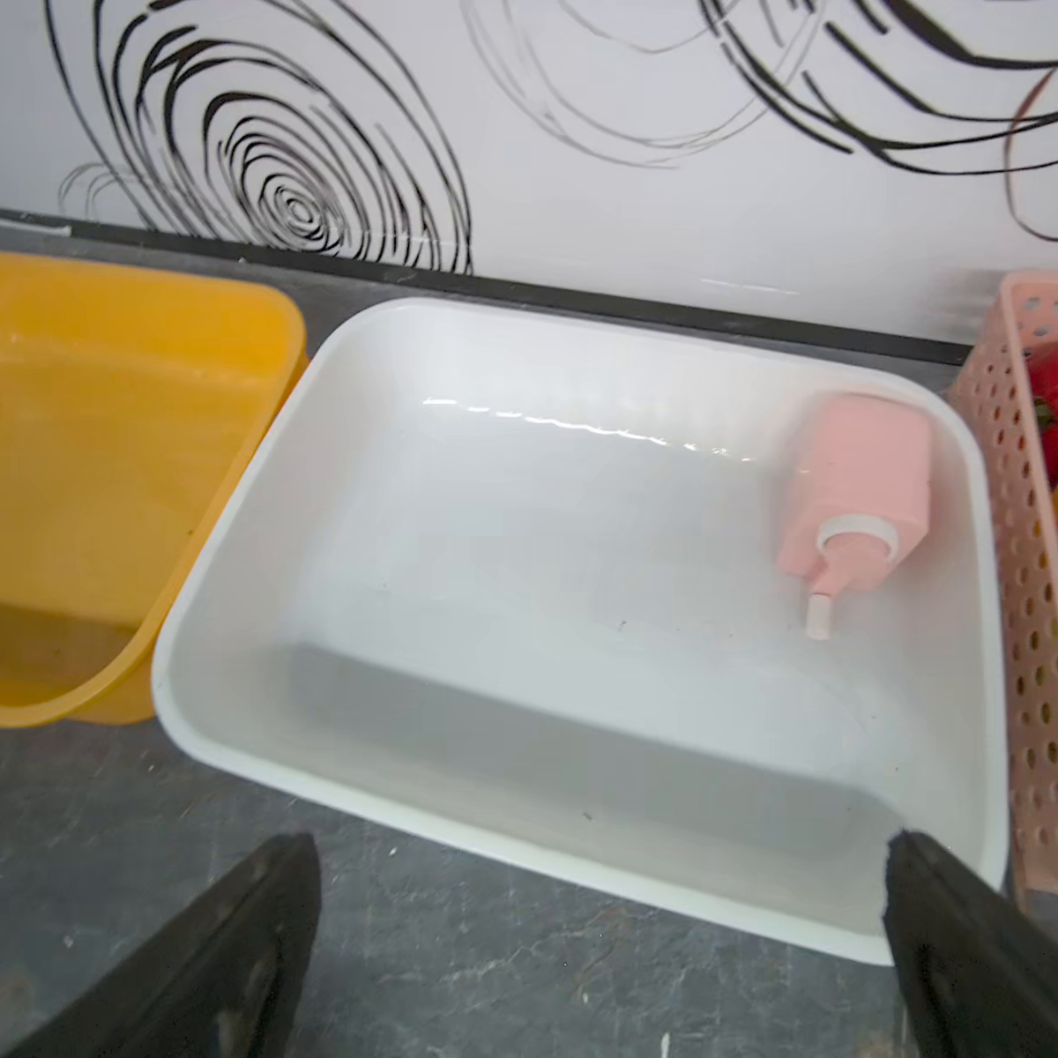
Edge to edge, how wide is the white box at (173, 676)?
25.0 cm
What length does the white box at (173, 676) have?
35.2 cm
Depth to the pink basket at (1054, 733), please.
23.8 cm
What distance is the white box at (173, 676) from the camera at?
25.3 cm
